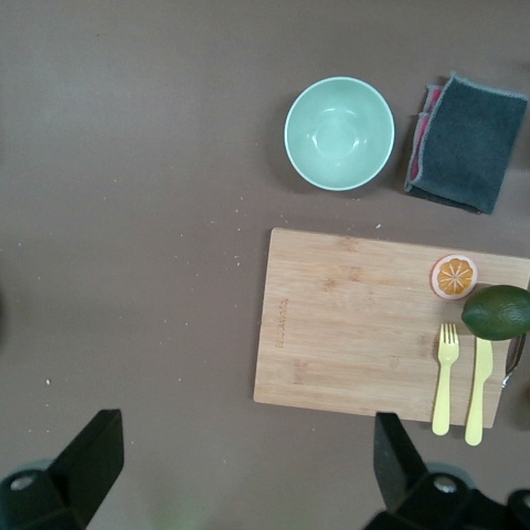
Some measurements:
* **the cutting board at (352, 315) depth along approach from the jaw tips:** 15 in
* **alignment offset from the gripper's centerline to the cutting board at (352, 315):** right: 4 in, down: 2 in
